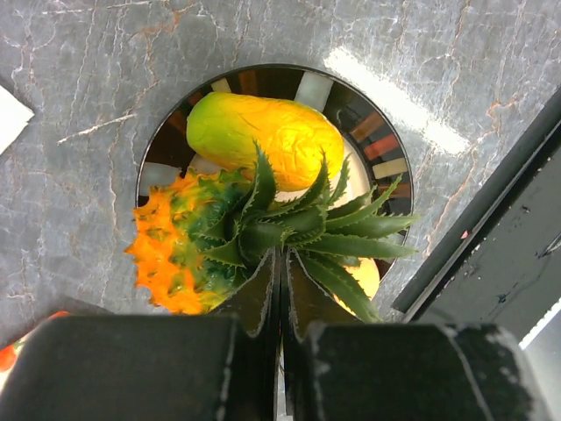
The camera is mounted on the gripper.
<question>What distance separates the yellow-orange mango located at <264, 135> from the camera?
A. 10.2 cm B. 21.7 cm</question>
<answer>B</answer>
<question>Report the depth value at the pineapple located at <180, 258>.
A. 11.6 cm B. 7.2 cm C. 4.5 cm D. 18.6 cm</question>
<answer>D</answer>
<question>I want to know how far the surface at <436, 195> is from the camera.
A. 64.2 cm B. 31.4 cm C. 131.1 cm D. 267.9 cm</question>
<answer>B</answer>
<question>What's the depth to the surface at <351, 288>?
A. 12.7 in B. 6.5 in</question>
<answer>B</answer>
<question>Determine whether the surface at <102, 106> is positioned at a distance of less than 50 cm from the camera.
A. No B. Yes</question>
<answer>B</answer>
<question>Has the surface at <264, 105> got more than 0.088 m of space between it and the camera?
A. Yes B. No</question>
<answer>A</answer>
